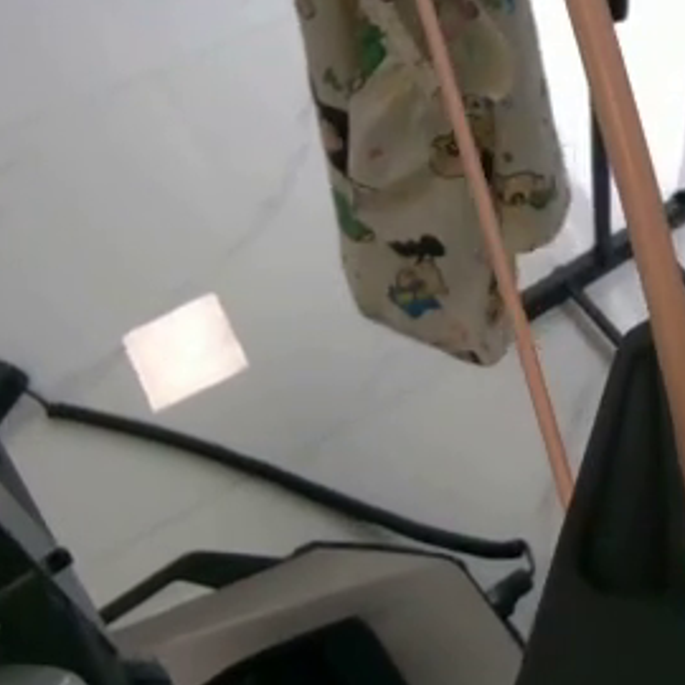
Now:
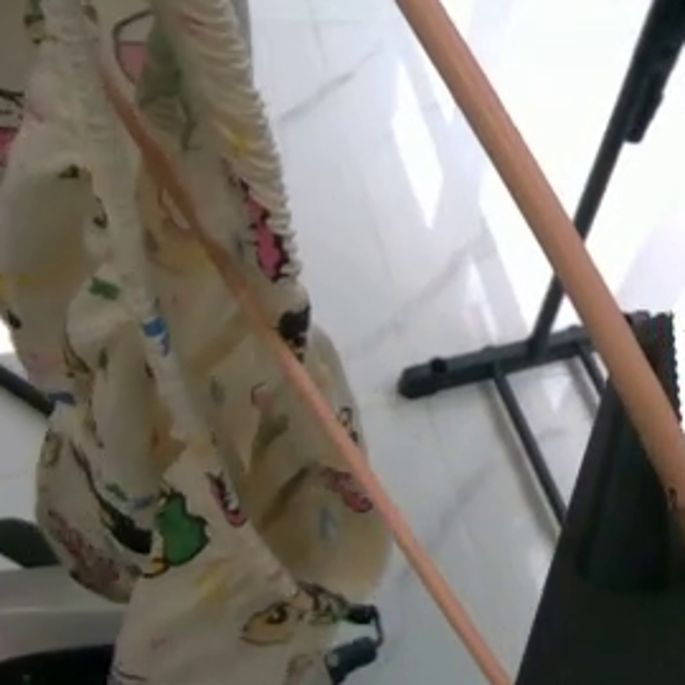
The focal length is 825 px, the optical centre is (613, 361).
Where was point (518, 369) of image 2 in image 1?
[593, 278]
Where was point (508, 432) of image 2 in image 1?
[598, 338]
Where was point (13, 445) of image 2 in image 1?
[181, 487]
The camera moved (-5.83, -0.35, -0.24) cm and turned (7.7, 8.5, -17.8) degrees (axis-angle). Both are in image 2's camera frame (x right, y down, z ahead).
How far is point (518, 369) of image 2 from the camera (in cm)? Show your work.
Same point in image 1: (593, 278)
Lens distortion: small
With the camera's turn undone = (593, 278) rotated by (-7.7, -8.5, 17.8) degrees = (481, 366)
Parallax in x = 481 − 518 = -37 px
Pixels from centre = 481 − 613 = -132 px
Depth = (focal length × move right − pixels from centre × move ahead) / parallax = (825 × (-5.83) − (-132) × (-0.24)) / (-37) = (-4809.75 − 31.68) / (-37) = -4841.43 / (-37) = 130.8 cm
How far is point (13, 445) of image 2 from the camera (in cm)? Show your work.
Same point in image 1: (181, 487)
Lens distortion: too large to triangulate
Depth by eye ≈ 99.5 cm
